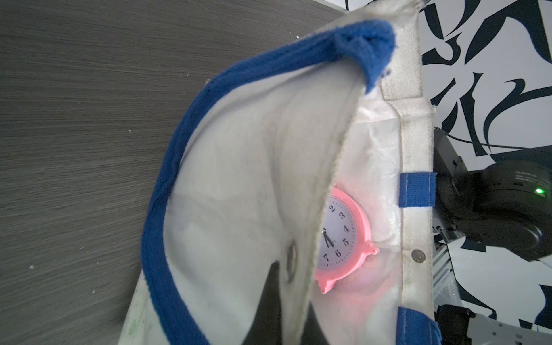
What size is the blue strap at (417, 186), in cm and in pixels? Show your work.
Real size ≈ 3.5 cm
Endpoints: (417, 172), (417, 206)
Apparent size = 206 − 172 = 34 px
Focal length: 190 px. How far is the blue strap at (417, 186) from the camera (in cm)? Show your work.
Distance = focal length × real size ÷ apparent size = 190 × 3.5 ÷ 34 = 19.6 cm
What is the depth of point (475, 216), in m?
0.20
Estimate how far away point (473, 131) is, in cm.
55.1
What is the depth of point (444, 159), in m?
0.22
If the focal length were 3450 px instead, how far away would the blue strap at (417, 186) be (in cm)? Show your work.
Distance = focal length × real size ÷ apparent size = 3450 × 3.5 ÷ 34 = 355.1 cm
